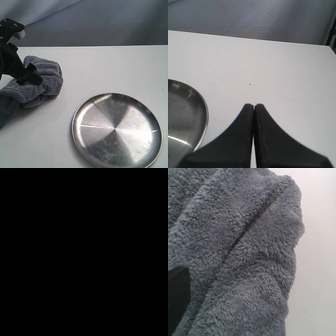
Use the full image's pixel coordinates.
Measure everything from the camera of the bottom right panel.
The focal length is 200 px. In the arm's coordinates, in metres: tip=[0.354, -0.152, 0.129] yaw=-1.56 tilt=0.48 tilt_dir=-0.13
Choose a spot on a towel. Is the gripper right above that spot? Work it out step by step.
Towel: at (232, 247)
Where the gripper would land: (266, 279)
Offset right in the picture ~ -0.029 m
Offset up in the picture ~ 0.026 m
Picture right, in the arm's axes = (cos(yaw), sin(yaw)) = (cos(-1.56), sin(-1.56)) = (0.011, -1.000)
Picture up, in the arm's axes = (-sin(yaw), cos(yaw)) = (1.000, 0.011)
Move = offset right * picture right + offset up * picture up = -0.029 * (0.011, -1.000) + 0.026 * (1.000, 0.011) = (0.026, 0.029) m
Goal = tip + move = (0.354, -0.152) + (0.026, 0.029) = (0.380, -0.123) m
Distance to move = sqrt(0.026**2 + 0.029**2) = 0.039 m
Lined up (within 0.02 m)? 0.039 >= 0.02, so no
